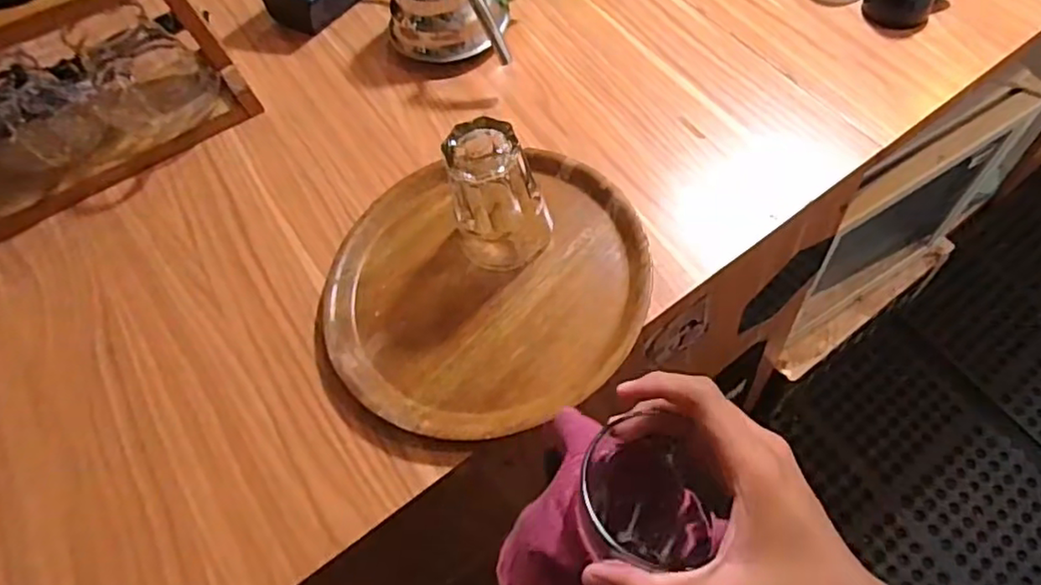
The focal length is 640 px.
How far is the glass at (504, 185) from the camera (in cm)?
57.9
